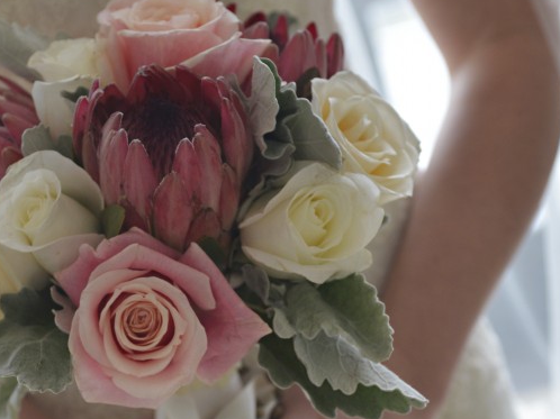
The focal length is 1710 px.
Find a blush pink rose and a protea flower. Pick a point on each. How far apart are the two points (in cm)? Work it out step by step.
Blush pink rose: pixel (151, 320), depth ~ 76.6 cm
Protea flower: pixel (168, 151), depth ~ 78.0 cm
Gap across the image ~ 7.7 cm
Depth gap = 78.0 - 76.6 = 1.4 cm
Total distance = sqrt(gap across the image**2 + depth gap**2) = sqrt(7.7**2 + 1.4**2) = 7.8 cm
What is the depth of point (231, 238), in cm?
82.0
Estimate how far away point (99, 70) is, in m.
0.847
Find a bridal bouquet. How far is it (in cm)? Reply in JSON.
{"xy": [171, 243], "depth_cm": 79.1}
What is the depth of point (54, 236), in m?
0.783
